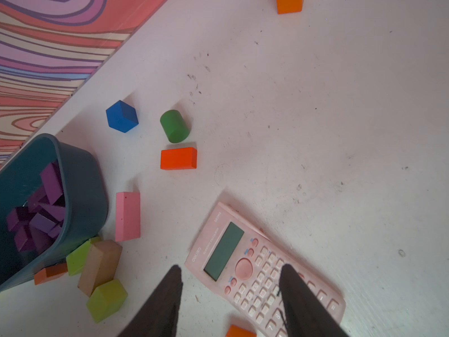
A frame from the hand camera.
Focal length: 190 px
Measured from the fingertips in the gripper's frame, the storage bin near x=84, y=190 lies 211 mm to the left, 59 mm down and 165 mm forward.
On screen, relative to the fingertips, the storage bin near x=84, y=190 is higher.
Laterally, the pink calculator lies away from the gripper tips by 34 mm to the right.
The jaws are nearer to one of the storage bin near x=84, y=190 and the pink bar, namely the pink bar.
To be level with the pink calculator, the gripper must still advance 74 mm.
